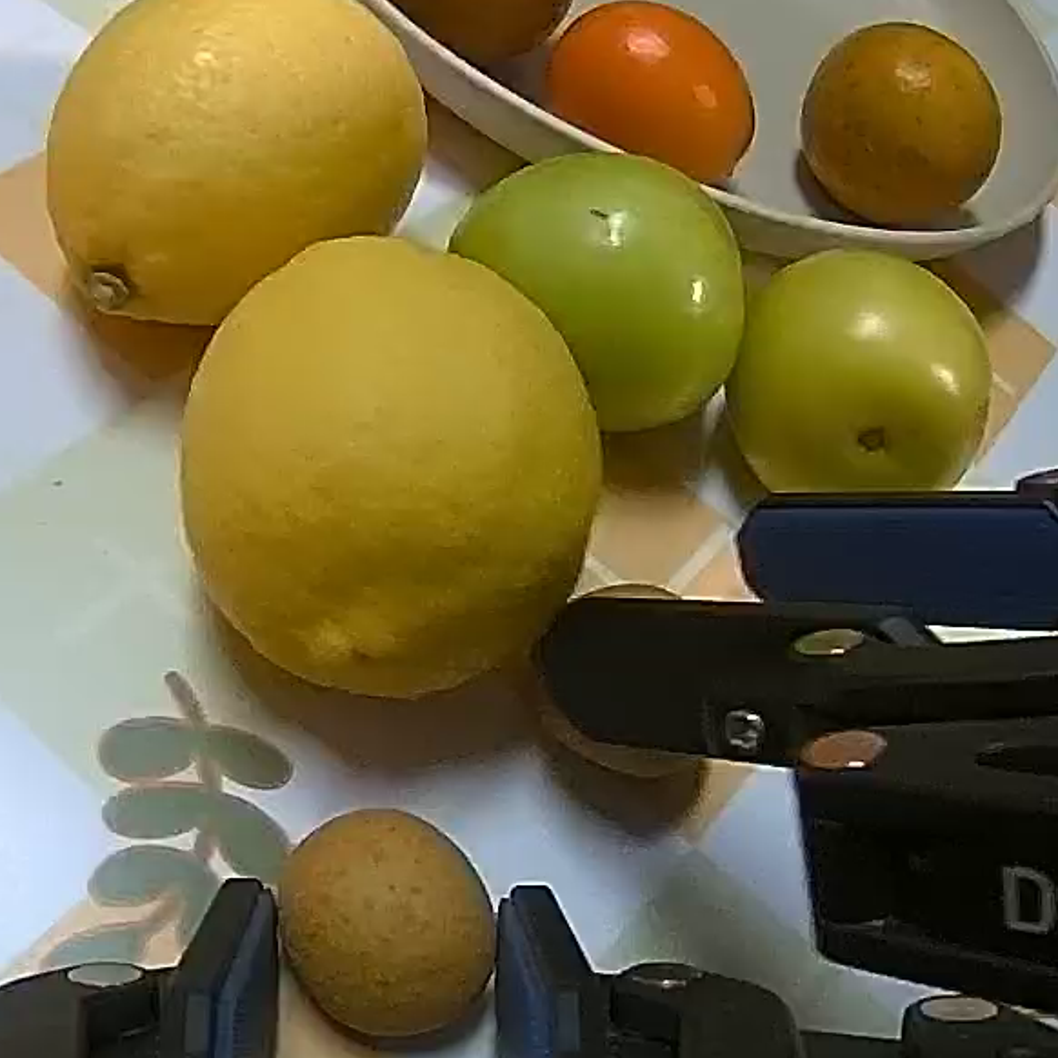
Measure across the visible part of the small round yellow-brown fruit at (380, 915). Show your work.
Real span ≈ 2.8 cm
Edge pixels: (325, 823), (447, 1026)
Apparent span = √((447 − 325)² + (1026 − 823)²) = 237 px
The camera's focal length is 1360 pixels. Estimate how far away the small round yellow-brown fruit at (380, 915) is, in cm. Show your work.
Distance from the camera = focal length × real span / apparent span = 1360 × 2.8 / 237 = 16.1 cm
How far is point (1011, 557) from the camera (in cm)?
16.9
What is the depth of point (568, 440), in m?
0.17
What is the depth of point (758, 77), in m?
0.30
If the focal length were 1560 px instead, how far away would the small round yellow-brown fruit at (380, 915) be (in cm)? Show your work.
Distance from the camera = focal length × real span / apparent span = 1560 × 2.8 / 237 = 18.4 cm
